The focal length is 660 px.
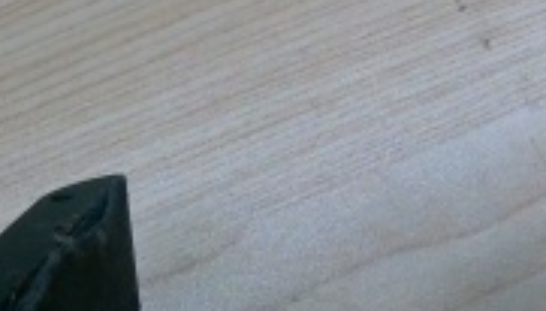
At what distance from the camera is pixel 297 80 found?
0.454 feet

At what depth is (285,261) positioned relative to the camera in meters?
0.12

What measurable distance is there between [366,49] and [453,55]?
0.72 inches

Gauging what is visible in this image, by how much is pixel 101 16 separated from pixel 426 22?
7.2cm

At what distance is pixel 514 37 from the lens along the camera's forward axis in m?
0.14

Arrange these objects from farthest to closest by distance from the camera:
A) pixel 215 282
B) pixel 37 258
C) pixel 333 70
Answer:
1. pixel 333 70
2. pixel 215 282
3. pixel 37 258

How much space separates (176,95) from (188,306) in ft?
0.15

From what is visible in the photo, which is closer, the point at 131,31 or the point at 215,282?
the point at 215,282

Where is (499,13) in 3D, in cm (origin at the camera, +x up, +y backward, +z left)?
(3.1, -14.3, -4.9)

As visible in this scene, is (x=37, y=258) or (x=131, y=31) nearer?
(x=37, y=258)

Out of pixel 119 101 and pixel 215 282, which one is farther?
pixel 119 101

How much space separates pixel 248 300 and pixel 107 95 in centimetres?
5.5

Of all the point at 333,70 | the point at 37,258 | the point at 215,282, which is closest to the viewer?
the point at 37,258

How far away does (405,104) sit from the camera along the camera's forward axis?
0.435 feet

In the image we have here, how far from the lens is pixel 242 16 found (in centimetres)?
14.9

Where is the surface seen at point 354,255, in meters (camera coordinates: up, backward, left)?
(-0.018, -0.116, -0.015)

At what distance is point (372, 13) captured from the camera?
0.15 meters

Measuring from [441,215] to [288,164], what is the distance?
0.03 meters

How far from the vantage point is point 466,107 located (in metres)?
0.13

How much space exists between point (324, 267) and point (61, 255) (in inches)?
2.03

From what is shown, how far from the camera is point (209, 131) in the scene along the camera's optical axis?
0.13 m

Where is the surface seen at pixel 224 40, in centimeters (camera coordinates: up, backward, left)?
(2.4, -14.6, 1.0)

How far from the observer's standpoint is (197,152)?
131mm
